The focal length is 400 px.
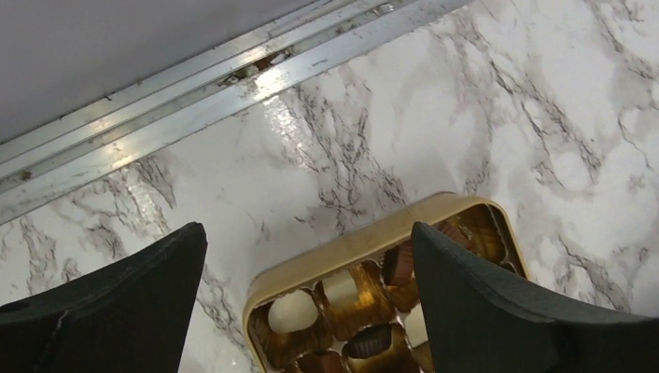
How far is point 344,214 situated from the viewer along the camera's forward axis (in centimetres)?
30.3

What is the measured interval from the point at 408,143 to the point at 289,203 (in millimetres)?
100

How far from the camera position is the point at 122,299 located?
0.288ft

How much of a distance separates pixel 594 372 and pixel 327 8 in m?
0.31

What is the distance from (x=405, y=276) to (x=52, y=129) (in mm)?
272

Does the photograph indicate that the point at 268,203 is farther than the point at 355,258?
Yes

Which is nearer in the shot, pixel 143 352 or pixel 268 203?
pixel 143 352

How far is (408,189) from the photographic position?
308 millimetres

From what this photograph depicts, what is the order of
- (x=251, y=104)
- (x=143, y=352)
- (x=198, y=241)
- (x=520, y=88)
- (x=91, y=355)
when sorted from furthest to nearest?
1. (x=520, y=88)
2. (x=251, y=104)
3. (x=198, y=241)
4. (x=143, y=352)
5. (x=91, y=355)

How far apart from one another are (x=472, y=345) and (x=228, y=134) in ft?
0.77

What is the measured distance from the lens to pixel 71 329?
0.230 feet

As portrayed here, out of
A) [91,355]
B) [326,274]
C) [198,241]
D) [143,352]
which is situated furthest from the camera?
[326,274]

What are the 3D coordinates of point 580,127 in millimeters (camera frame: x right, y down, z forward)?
(202, -48, 324)

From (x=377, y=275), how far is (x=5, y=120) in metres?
0.27

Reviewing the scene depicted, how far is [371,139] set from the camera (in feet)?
0.99

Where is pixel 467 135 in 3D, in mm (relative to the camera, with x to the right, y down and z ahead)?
(106, -39, 312)

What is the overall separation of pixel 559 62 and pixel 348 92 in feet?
0.57

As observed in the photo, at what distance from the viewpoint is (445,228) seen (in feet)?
0.93

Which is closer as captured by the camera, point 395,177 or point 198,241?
point 198,241

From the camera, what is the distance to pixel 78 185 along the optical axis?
0.925ft

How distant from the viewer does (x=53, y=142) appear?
286 millimetres

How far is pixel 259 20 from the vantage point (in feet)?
0.98

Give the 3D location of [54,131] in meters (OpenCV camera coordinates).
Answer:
(-0.198, -0.040, 0.286)
